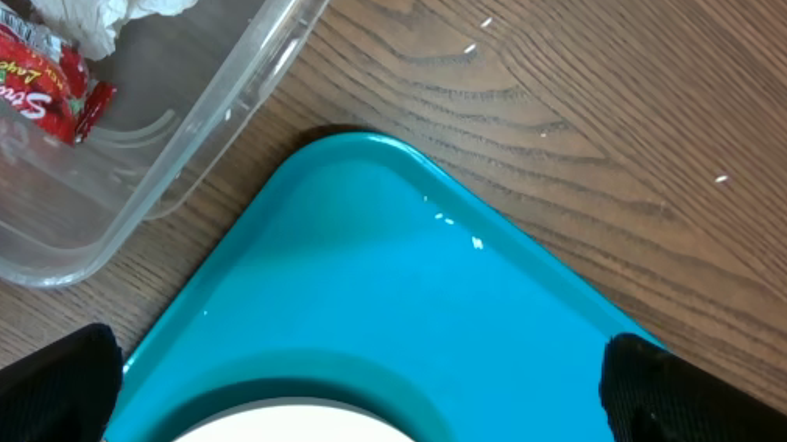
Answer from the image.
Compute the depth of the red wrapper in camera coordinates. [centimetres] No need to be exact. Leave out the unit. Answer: 19
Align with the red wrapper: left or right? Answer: left
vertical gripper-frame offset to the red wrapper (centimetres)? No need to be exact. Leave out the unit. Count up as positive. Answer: 3
